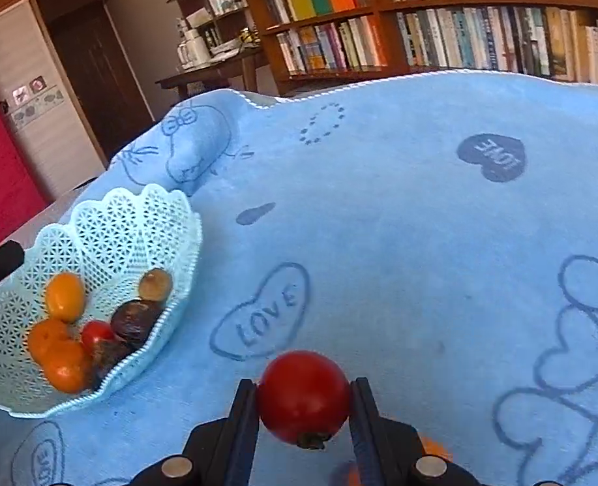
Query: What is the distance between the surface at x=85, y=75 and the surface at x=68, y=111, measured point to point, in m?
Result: About 1.8 metres apart.
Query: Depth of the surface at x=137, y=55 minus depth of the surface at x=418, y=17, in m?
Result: Roughly 3.2 metres farther from the camera.
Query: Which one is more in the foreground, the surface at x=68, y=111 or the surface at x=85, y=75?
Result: That would be the surface at x=68, y=111.
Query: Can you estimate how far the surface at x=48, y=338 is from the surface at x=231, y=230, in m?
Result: About 0.2 metres apart.
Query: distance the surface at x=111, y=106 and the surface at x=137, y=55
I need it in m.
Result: Just about 0.8 metres.
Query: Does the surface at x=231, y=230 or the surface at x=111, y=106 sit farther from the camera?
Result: I'd go with the surface at x=111, y=106.
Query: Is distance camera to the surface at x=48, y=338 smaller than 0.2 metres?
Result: Nope.
